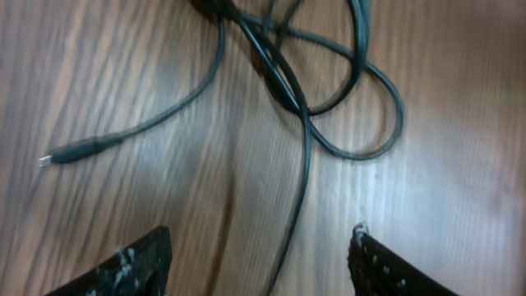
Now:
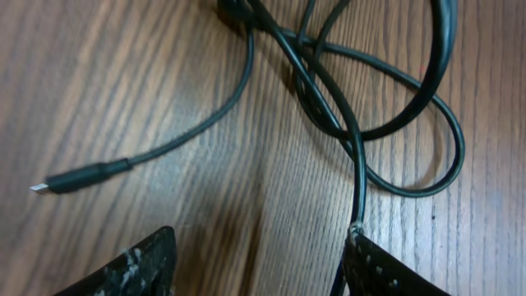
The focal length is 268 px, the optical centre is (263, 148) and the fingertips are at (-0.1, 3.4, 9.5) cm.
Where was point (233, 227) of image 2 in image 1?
[211, 187]
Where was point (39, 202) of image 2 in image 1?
[45, 171]
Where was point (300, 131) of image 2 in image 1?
[266, 106]
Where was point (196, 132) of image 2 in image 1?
[177, 109]
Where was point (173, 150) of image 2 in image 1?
[157, 125]
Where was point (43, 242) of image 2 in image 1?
[51, 205]
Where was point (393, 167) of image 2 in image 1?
[345, 135]
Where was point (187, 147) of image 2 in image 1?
[170, 122]
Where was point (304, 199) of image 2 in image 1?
[269, 164]
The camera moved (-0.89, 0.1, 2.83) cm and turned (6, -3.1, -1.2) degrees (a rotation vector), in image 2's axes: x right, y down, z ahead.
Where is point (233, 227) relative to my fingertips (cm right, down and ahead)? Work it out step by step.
In image 1: (211, 187)
Lens distortion: small
Without the rotation = (211, 187) rotated by (-6, 3.1, 1.2) degrees = (224, 215)
Shift in y = 215 − 227 = -12 px
Pixels from centre = 215 − 148 = 67 px
Depth = (focal length × move down − pixels from centre × move ahead) ÷ shift = (268 × 0.1 − 67 × 2.83) ÷ (-12) = (26.8 − 189.61) ÷ (-12) = -162.81 ÷ (-12) = 13.6 cm
Right of the camera = (x − centre x) × depth ÷ focal length = (233 − 263) × 13.6 ÷ 268 = -1.5 cm
Down from the camera = (y − centre y) × depth ÷ focal length = (227 − 148) × 13.6 ÷ 268 = 4.0 cm
From the fingertips = (right, down, depth) − fingertips = (-1.5, 4.0, 13.6) − (-0.1, 3.4, 9.5) = (-1.4, 0.6, 4.1) cm
Between the fingers? no
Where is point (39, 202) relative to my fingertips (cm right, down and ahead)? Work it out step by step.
In image 1: (45, 171)
Lens distortion: small
Without the rotation = (45, 171) rotated by (-6, 3.1, 1.2) degrees = (65, 194)
Shift in x = 65 − 39 = 26 px
Pixels from centre = 65 − 263 = -198 px
Depth = (focal length × move right − pixels from centre × move ahead) ÷ shift = (268 × (-0.89) − (-198) × 2.83) ÷ 26 = (-238.52 − (-560.34)) ÷ 26 = 321.82 ÷ 26 = 12.4 cm
Right of the camera = (x − centre x) × depth ÷ focal length = (39 − 263) × 12.4 ÷ 268 = -10.4 cm
Down from the camera = (y − centre y) × depth ÷ focal length = (202 − 148) × 12.4 ÷ 268 = 2.5 cm
From the fingertips = (right, down, depth) − fingertips = (-10.4, 2.5, 12.4) − (-0.1, 3.4, 9.5) = (-10.3, -0.9, 2.9) cm
Between the fingers? no
